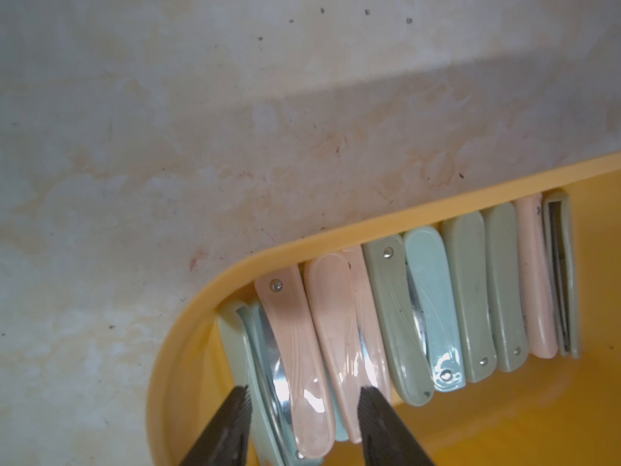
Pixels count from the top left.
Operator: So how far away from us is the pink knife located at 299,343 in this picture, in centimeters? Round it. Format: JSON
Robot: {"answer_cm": 12}
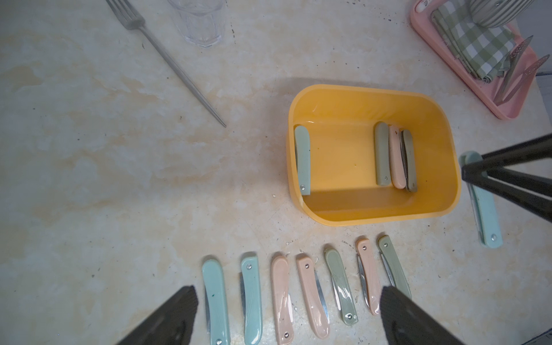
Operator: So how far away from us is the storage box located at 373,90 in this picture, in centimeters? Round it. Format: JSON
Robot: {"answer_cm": 26}
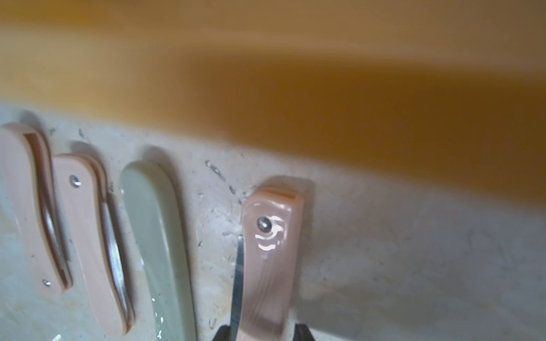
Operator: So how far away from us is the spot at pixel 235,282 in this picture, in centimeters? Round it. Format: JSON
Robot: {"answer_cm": 9}
